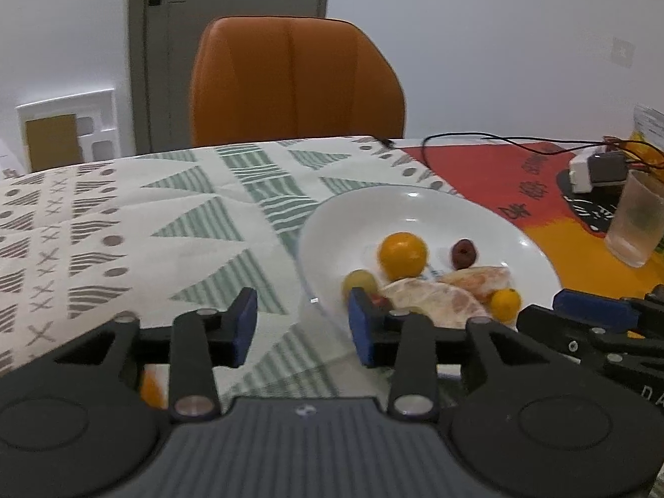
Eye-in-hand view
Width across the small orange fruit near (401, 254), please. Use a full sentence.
The real-world width of the small orange fruit near (401, 254) is close to 3.8 cm.
